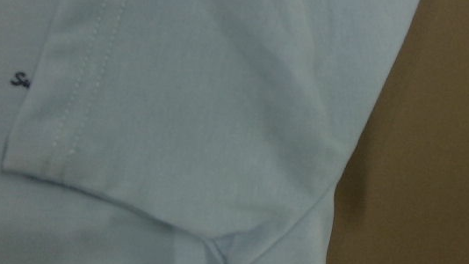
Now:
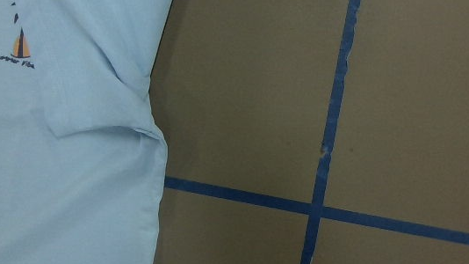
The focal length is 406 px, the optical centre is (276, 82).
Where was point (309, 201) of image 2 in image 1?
out of view
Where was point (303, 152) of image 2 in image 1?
out of view
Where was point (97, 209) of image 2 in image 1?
out of view
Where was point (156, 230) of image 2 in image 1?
out of view
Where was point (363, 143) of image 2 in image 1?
out of view
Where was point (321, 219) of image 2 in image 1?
out of view
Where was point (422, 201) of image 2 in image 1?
out of view
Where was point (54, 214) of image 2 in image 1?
out of view
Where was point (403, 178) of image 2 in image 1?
out of view
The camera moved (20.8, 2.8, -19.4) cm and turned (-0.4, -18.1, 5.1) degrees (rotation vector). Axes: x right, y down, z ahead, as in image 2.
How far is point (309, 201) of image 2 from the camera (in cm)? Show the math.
Match in image 1: out of view, so can't triangulate
Estimated depth ≈ 34.9 cm
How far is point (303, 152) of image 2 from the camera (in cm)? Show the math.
Match in image 1: out of view, so can't triangulate
Estimated depth ≈ 35.0 cm
